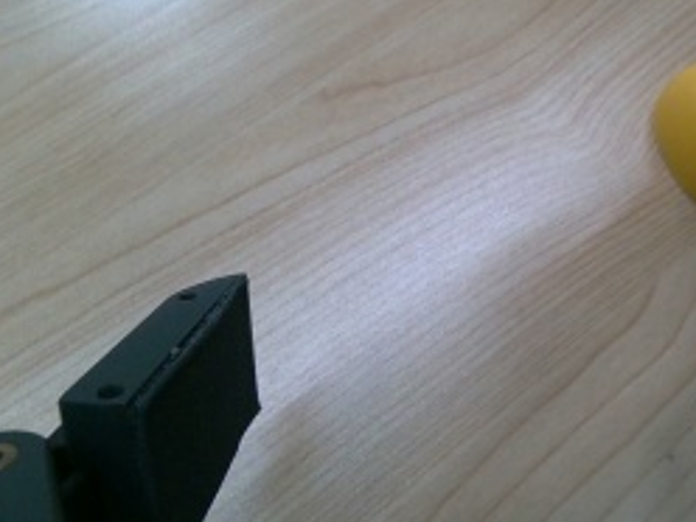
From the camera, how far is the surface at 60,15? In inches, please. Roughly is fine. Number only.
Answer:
7
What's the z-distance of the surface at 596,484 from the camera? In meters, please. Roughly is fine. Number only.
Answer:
0.13
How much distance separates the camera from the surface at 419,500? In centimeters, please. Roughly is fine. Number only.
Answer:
13
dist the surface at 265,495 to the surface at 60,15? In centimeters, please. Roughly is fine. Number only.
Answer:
14
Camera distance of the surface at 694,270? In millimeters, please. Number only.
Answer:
147
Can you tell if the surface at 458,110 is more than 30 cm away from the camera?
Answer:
No
